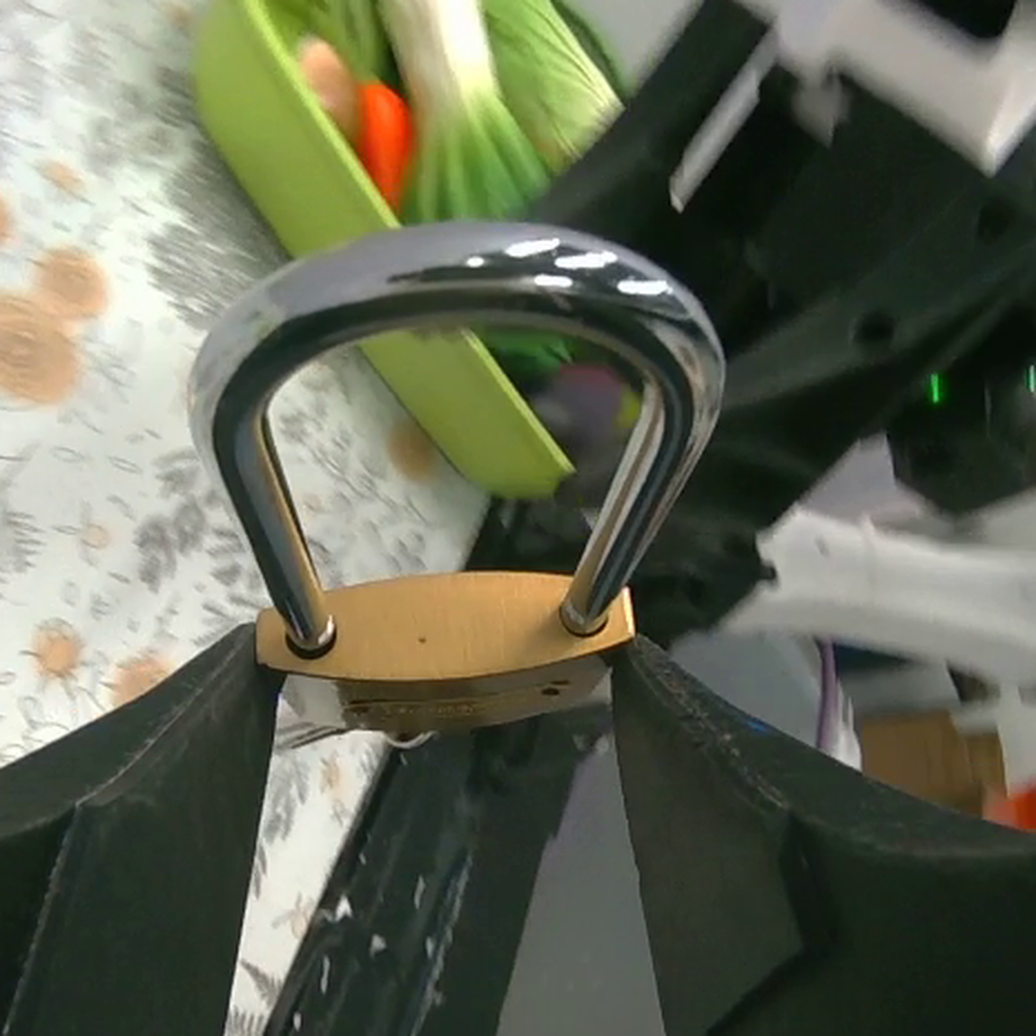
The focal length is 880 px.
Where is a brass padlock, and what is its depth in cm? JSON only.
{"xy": [413, 656], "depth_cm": 12.9}
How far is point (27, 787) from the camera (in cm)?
7.9
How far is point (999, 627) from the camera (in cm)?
45.6
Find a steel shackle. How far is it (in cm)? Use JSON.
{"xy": [526, 277], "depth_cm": 6.8}
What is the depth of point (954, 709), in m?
2.225
